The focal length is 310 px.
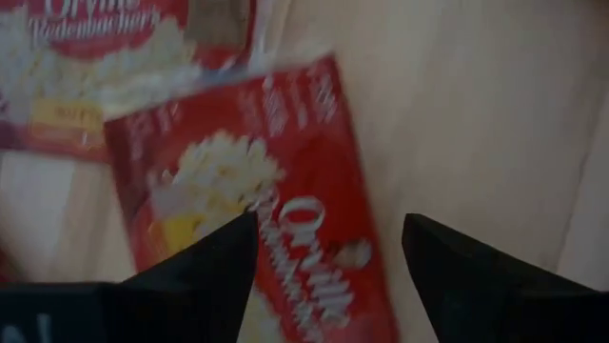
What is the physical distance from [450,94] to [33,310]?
0.496ft

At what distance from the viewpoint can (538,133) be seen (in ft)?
0.441

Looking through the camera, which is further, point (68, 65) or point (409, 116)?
point (68, 65)

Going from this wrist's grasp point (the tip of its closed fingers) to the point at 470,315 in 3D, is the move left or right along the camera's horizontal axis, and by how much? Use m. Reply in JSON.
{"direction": "right", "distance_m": 0.028}

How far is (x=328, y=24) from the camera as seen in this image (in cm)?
14.7

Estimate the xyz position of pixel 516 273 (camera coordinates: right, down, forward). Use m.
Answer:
(0.044, 0.021, 0.063)

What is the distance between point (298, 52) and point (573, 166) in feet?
0.436

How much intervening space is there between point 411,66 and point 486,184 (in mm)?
63

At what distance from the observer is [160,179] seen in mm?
136

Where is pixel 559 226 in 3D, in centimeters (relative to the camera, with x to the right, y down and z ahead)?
(11.0, 2.2, 13.2)

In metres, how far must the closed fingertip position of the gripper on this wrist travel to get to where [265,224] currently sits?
0.035

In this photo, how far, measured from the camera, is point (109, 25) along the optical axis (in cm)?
15.9

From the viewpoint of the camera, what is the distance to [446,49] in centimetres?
14.0

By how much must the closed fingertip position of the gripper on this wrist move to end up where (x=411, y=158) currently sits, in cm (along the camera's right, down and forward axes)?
(3.8, -2.6, 3.1)

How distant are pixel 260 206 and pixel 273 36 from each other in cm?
8.3

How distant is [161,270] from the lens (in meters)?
0.065

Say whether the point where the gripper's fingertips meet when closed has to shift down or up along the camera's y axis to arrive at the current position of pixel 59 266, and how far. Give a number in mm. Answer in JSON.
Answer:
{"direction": "down", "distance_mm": 28}

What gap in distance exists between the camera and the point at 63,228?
15.8 centimetres

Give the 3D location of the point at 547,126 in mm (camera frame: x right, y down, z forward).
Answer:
(106, -21, 134)

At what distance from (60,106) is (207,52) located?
85 mm

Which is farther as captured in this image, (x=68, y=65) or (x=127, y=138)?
(x=68, y=65)

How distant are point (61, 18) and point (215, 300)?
183mm

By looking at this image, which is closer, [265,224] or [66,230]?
[265,224]

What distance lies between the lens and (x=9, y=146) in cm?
16.3

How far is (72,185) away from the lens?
0.519 feet
